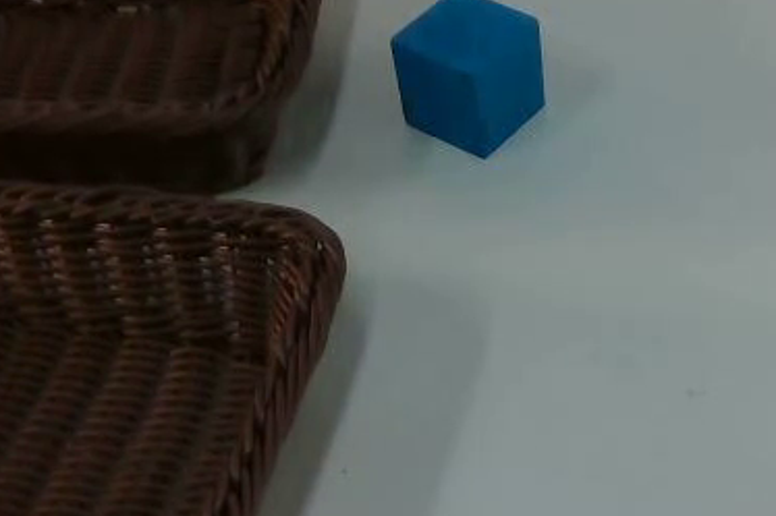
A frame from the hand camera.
required jaw opening for the blue cube located at (467, 71) (m) = 0.079
